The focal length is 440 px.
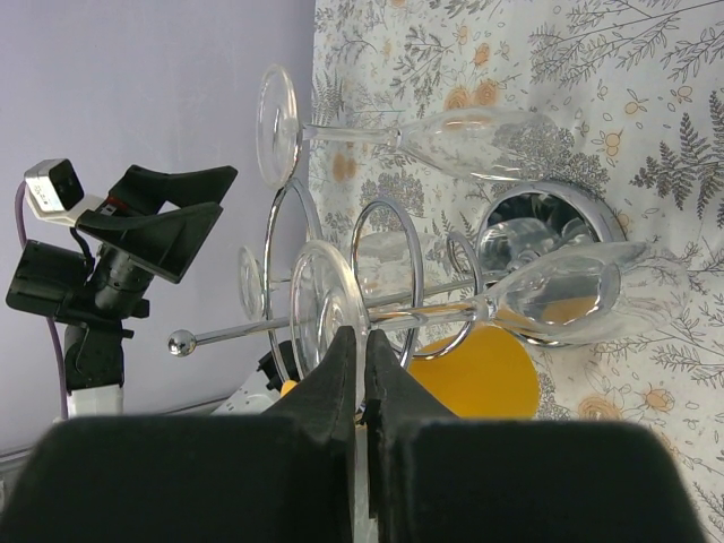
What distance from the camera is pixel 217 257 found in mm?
865

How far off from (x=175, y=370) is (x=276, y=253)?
0.316 m

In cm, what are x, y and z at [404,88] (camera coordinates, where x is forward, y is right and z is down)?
(53.5, 4.7, -22.8)

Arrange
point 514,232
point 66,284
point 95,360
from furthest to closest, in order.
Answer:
point 95,360 > point 66,284 > point 514,232

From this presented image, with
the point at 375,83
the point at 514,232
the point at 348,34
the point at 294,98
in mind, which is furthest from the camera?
the point at 348,34

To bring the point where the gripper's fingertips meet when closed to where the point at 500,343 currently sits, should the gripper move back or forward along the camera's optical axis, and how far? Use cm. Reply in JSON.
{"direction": "forward", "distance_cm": 18.2}

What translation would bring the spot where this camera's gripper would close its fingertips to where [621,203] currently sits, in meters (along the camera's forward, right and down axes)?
(0.177, 0.191, -0.073)

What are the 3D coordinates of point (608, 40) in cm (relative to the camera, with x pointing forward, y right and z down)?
(32.0, 17.7, -17.3)

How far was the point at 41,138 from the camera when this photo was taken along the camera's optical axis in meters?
0.656

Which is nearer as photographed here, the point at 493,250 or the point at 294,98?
the point at 294,98

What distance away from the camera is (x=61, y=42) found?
2.056 feet

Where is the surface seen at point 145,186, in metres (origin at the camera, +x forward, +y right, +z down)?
(0.483, -0.242, -0.099)

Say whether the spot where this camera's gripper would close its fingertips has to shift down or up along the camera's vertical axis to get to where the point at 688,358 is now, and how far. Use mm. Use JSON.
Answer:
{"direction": "down", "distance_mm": 37}

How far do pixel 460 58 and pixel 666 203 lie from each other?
252 millimetres

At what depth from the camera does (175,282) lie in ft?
1.383

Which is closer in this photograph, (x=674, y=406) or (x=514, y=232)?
(x=674, y=406)

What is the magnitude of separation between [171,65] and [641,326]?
74.3 centimetres

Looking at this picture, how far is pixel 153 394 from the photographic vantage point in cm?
89.7

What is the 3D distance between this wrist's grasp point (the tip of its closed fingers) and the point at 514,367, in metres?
0.210

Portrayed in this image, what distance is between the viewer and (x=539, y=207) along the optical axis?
1.209ft

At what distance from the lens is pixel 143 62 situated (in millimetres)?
683

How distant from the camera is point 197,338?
0.232m

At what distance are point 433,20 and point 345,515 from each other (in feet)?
1.709

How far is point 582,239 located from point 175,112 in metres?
0.670

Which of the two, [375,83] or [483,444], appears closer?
[483,444]

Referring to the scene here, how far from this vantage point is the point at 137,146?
72.3 cm

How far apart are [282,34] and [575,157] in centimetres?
61.4
